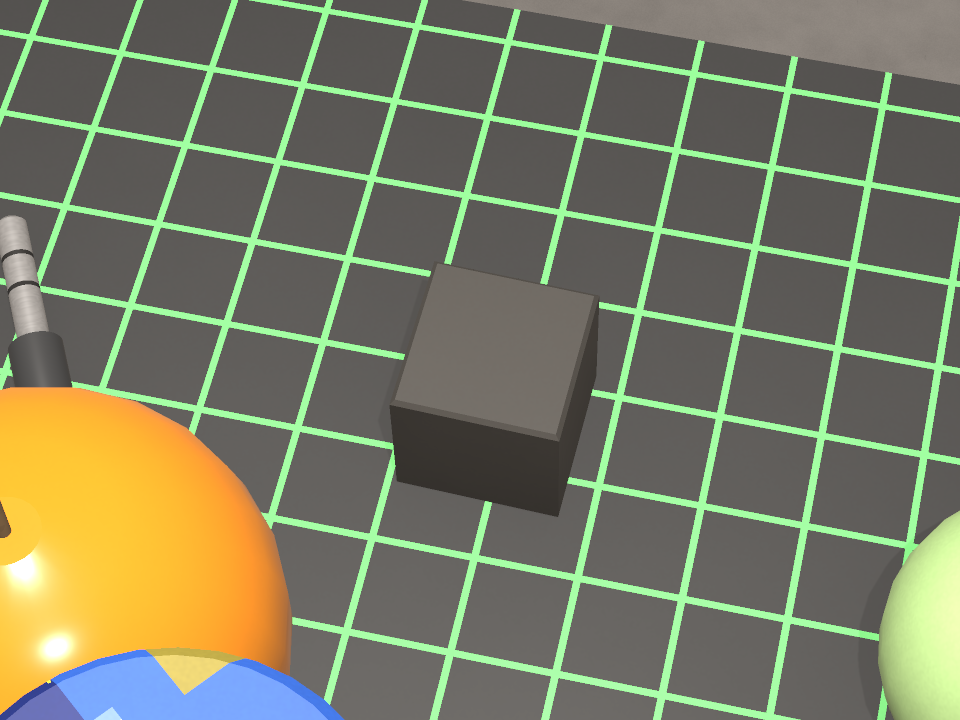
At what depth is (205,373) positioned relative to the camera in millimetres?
521

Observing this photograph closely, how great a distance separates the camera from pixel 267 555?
44.3cm

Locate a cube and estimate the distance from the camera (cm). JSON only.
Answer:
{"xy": [495, 388], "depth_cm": 48.2}

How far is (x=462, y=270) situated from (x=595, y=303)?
2.6 cm

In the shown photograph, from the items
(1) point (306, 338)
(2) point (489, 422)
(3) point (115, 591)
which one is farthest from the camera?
(1) point (306, 338)

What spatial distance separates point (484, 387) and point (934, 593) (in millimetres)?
91

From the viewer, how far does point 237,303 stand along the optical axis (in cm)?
52.9

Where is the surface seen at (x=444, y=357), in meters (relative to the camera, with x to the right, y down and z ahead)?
(-0.006, 0.000, 0.485)

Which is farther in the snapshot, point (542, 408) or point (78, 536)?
point (542, 408)

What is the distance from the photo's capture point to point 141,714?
0.347 m

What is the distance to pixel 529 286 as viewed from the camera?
49.3cm

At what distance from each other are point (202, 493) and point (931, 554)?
0.123 metres

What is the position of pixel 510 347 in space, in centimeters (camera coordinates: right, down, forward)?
(0.6, -0.2, 48.6)

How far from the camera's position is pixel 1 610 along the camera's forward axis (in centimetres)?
41.2

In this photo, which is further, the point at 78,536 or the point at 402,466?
the point at 402,466

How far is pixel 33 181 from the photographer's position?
54.5 cm

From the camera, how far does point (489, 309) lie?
490 millimetres

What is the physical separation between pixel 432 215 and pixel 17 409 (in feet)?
0.418
